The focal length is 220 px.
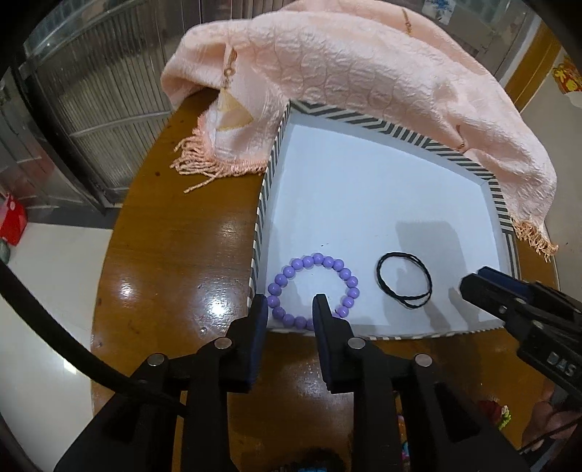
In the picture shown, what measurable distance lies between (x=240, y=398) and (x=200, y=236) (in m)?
0.143

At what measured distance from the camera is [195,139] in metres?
0.223

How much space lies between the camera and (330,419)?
0.142 metres

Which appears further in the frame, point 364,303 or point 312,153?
point 312,153

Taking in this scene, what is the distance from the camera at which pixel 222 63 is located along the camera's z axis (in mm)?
165

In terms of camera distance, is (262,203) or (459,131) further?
(459,131)

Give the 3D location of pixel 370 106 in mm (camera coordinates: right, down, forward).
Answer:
(99, -175, 232)

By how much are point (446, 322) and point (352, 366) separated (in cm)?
18.0

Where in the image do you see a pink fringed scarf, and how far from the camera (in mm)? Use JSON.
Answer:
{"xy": [345, 69], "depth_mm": 185}

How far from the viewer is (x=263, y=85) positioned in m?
0.196

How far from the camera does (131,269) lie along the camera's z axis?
0.553ft

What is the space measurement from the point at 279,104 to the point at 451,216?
248 millimetres

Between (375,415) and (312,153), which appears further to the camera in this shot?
(312,153)

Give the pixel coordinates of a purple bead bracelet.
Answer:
[313,290]

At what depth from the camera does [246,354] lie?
0.249 feet

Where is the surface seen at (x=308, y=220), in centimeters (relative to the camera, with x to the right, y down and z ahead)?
(1.5, -2.1, 19.8)

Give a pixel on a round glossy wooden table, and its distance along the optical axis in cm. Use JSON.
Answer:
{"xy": [174, 254], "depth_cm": 17.9}

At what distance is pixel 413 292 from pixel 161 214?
255mm

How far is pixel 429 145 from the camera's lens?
8.97 inches

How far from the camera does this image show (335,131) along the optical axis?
24.0cm
